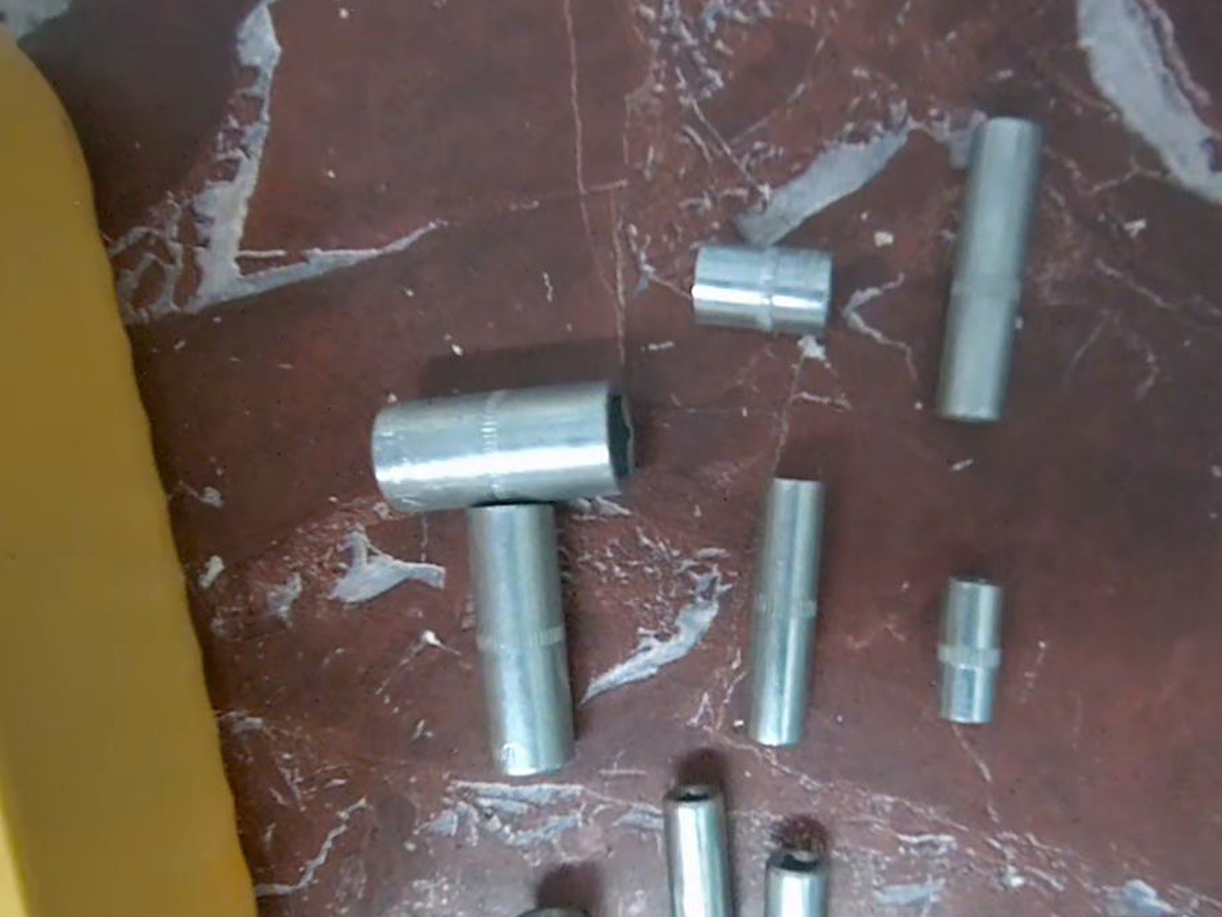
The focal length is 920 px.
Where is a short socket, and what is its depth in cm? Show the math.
Position in the image: (762, 287)
Edges: (693, 282), (831, 294)
Span in pixels = √((831 − 693)² + (294 − 282)²) = 139 px
True span ≈ 2.4 cm
Depth = focal length × true span / span in pixels = 920 × 2.4 / 139 = 15.9 cm
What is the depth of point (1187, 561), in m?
0.165
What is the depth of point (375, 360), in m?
0.190
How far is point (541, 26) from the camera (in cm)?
17.7
